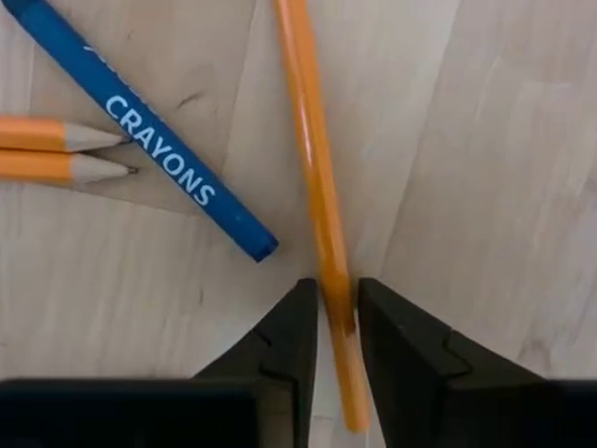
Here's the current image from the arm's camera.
Q: Which way should the blue crayon be pushed to move it toward the nearest side edge of the photo, right or left?
A: left
Q: Which vertical edge of the picture, right or left, is furthest from the blue crayon?
A: right
